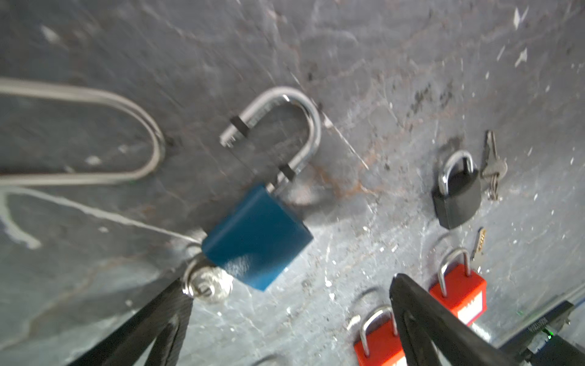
- Would a robot that believes the blue padlock at pixel (260, 237) is further left than the small black padlock at pixel (458, 192) in this view be mistaken?
- no
- To set a block down between the blue padlock at pixel (260, 237) and the small black padlock at pixel (458, 192) in the image, which side of the small black padlock at pixel (458, 192) should it go on, left or right?
- left
- Which way, left or right, should you tell someone standing in front of the camera and facing it to turn so the key at pixel (494, 172) is straight ahead?
- left
- If someone said the small black padlock at pixel (458, 192) is nearer the camera than the blue padlock at pixel (260, 237), would they be right or wrong?
- wrong
